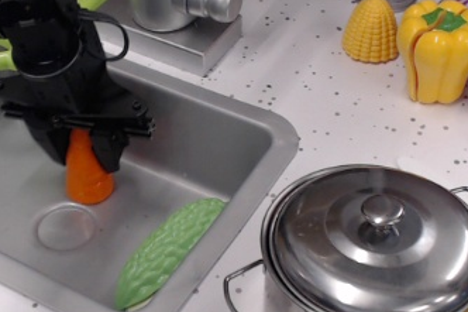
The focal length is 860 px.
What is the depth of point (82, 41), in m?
0.503
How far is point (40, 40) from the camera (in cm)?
47.0
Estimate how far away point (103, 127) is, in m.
0.525
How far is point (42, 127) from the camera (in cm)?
53.8
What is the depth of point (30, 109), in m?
0.540
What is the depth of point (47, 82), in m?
0.499
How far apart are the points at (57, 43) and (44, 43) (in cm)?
0.7
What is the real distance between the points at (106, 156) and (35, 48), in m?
0.095
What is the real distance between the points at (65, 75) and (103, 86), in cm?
3.9
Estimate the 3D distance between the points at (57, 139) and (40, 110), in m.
0.027
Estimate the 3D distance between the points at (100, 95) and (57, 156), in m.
0.066
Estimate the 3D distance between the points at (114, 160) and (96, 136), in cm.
2.7
